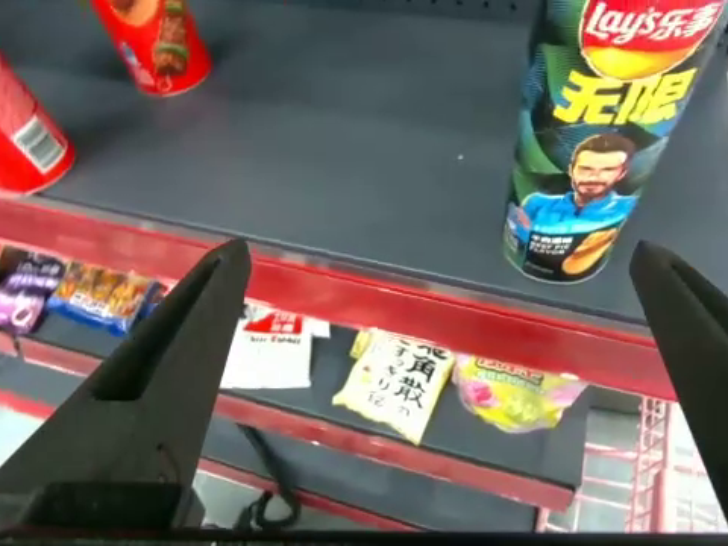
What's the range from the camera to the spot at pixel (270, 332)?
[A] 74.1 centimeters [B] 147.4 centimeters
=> A
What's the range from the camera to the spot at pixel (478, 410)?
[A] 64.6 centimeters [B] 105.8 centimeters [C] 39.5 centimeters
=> A
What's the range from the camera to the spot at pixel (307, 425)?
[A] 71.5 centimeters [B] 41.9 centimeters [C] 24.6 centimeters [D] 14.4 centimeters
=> A
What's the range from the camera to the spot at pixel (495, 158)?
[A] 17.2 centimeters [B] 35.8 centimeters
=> B
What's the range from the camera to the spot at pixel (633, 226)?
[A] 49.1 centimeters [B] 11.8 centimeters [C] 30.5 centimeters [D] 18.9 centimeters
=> C
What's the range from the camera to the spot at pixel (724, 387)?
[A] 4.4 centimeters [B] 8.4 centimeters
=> B
